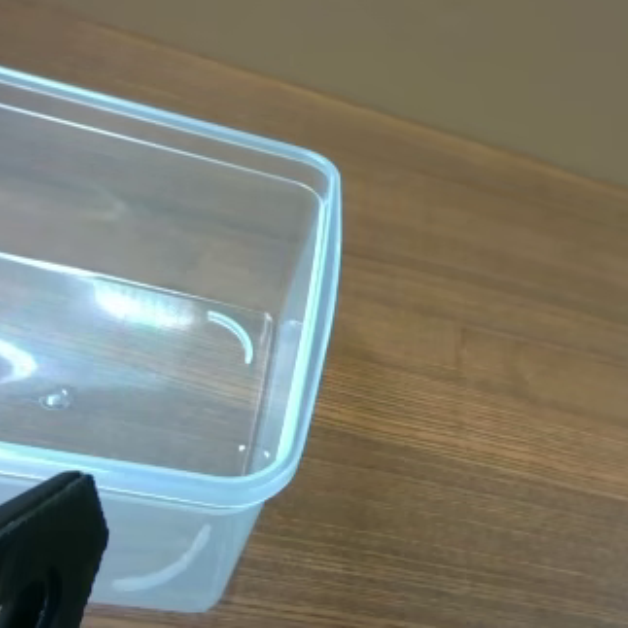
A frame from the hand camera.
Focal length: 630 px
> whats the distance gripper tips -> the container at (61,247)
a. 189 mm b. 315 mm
b
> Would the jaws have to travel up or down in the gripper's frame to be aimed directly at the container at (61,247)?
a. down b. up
a
